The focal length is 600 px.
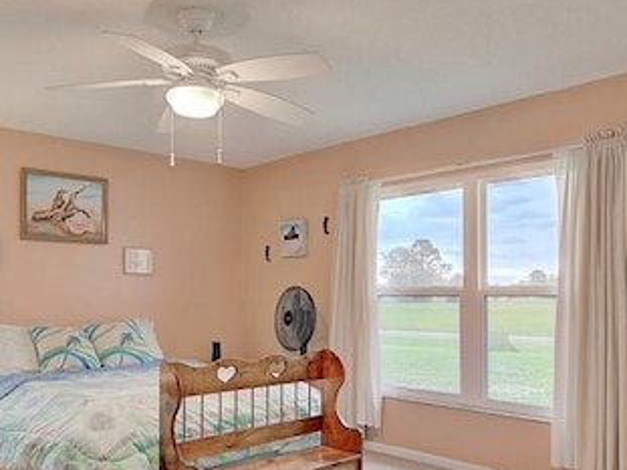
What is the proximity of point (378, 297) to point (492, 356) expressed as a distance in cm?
95

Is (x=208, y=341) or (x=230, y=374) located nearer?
(x=230, y=374)

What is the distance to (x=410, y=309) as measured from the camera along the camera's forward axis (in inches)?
180

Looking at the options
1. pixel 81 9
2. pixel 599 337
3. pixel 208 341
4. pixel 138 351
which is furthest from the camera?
pixel 208 341

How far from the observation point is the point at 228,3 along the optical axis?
258 cm

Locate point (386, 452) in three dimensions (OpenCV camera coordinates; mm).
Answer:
(540, 1658, 4480)

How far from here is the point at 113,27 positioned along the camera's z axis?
2.77m

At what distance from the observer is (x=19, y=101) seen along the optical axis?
3755 millimetres

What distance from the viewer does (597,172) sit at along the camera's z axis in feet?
11.8

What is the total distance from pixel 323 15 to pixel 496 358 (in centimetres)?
252

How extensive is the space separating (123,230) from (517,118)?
3.09 meters

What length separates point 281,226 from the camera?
544cm

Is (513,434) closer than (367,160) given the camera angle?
Yes

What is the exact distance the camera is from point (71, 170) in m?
4.67

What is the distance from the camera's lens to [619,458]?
10.8ft

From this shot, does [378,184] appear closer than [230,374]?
No

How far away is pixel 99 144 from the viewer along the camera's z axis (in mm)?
4831

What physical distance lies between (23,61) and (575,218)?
3187 mm

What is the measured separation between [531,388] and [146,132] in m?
3.25

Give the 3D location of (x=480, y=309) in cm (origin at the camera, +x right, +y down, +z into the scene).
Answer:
(112, 52, 416)

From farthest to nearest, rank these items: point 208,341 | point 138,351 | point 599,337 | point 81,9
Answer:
point 208,341
point 138,351
point 599,337
point 81,9

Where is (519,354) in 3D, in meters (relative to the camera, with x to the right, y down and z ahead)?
(1.32, 0.79, 3.98)

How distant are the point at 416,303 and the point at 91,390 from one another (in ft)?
7.99
